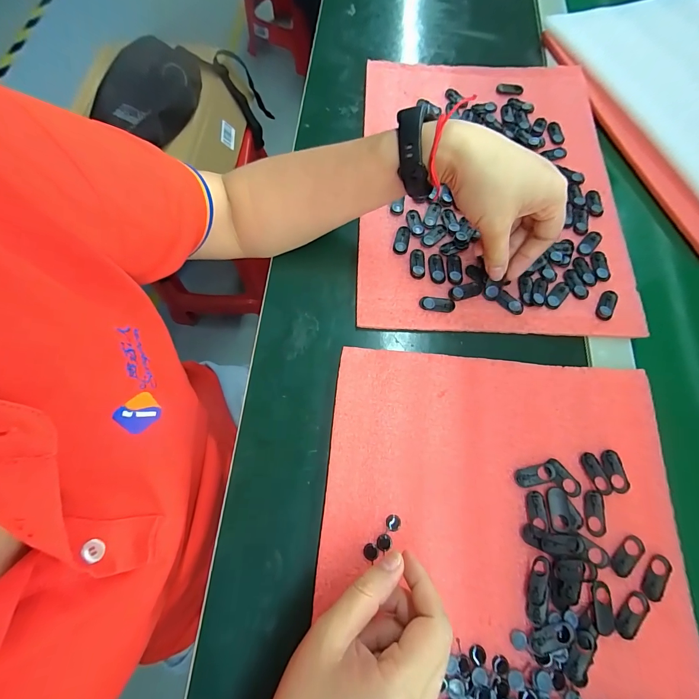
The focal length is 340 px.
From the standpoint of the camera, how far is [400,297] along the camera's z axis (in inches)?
12.45

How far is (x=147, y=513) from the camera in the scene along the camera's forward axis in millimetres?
218

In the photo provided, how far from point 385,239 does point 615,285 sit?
0.222m

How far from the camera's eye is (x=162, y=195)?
230 mm

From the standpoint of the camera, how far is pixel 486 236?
0.261 meters

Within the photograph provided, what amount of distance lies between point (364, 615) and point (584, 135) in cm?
52.3

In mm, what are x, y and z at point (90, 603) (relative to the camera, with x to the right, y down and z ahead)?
(-137, 135, 180)

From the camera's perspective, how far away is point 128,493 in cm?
20.6

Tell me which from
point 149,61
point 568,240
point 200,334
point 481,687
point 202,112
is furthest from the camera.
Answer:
point 200,334

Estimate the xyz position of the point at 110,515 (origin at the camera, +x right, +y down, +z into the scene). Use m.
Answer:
(-0.138, 0.095, 0.195)

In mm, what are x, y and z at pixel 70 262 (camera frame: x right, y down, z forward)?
(-146, -46, 178)

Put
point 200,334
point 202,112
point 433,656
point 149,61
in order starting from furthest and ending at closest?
1. point 200,334
2. point 202,112
3. point 149,61
4. point 433,656

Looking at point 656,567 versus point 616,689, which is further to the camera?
point 656,567

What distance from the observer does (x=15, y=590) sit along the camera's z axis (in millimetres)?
142

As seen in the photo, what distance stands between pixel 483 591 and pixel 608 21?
704mm

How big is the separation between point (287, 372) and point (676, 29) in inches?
26.55

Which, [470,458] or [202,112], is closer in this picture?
[470,458]

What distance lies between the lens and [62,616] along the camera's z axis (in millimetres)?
168

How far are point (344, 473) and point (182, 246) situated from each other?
21.1 cm

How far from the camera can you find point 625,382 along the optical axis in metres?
0.291

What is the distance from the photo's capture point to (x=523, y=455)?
0.270 meters

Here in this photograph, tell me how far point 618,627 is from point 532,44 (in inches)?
25.26
